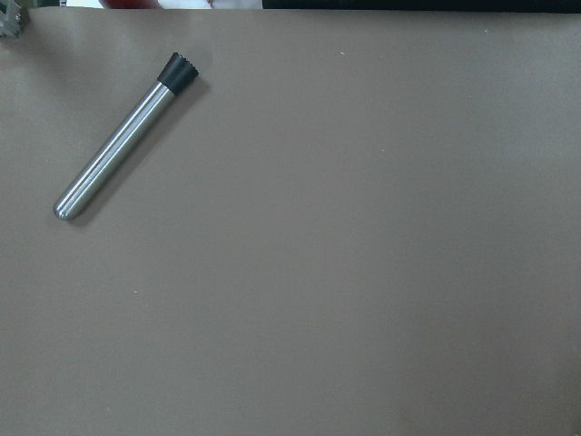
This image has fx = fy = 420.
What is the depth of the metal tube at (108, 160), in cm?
43.5
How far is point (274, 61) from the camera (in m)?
0.46
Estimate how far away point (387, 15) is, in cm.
46.5
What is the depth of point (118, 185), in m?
0.45
